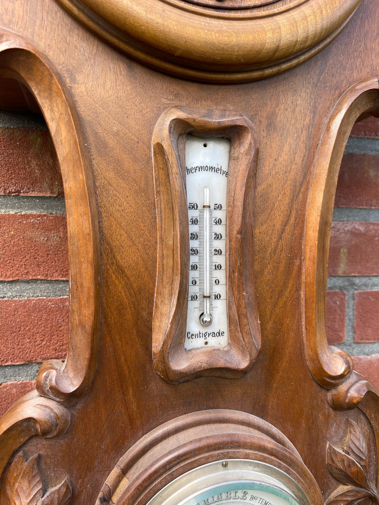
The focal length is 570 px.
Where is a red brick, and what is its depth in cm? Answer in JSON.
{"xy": [335, 316], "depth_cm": 60.6}
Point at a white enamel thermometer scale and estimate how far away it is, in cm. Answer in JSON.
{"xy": [207, 241], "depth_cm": 44.6}
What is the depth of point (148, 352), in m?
0.43
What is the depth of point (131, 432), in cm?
43.1
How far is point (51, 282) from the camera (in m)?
0.53
